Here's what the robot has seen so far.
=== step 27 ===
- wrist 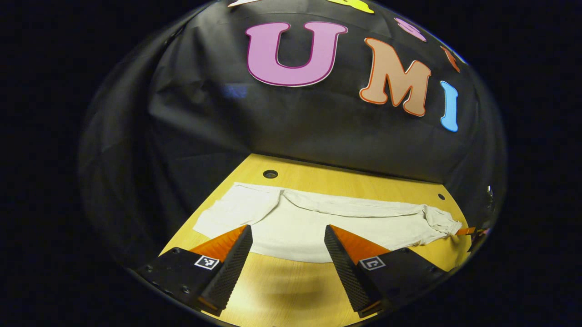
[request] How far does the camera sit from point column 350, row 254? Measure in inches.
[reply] 3.1 inches
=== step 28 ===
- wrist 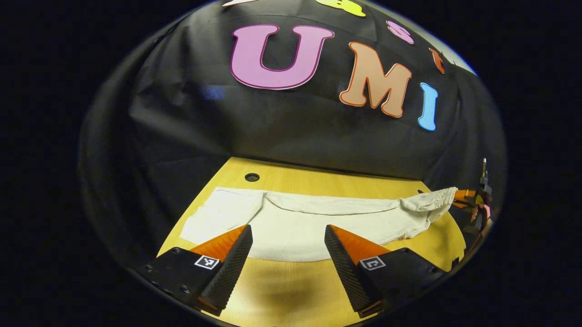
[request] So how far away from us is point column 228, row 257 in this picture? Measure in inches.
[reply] 3.0 inches
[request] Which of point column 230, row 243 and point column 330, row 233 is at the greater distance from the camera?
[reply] point column 330, row 233
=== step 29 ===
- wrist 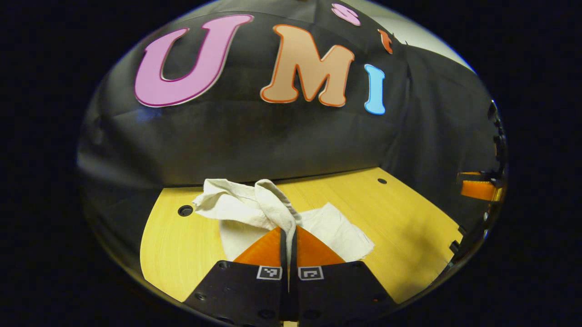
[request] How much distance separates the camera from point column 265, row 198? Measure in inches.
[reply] 6.3 inches
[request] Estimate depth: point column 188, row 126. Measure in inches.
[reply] 12.2 inches
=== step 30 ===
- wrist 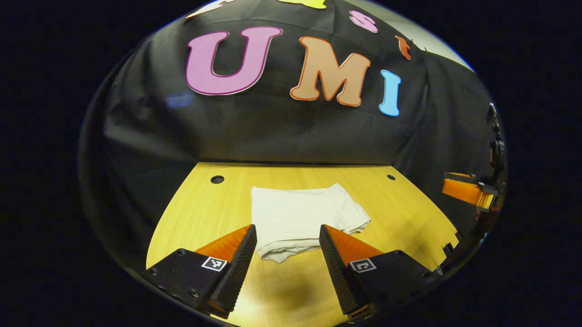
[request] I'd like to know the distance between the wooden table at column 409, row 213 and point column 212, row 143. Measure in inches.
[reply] 34.5 inches
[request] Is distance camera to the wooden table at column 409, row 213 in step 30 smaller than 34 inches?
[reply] yes
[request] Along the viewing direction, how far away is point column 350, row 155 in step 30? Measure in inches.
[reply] 26.1 inches
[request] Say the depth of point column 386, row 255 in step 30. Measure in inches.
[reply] 2.6 inches
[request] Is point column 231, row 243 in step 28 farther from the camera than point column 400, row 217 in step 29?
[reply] no
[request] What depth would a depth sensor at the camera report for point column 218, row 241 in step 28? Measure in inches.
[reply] 3.8 inches
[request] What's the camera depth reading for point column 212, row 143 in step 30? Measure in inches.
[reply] 19.9 inches
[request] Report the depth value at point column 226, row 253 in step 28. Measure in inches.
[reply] 3.2 inches
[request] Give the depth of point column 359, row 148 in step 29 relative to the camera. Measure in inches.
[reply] 24.1 inches
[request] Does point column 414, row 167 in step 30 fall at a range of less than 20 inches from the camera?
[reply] no
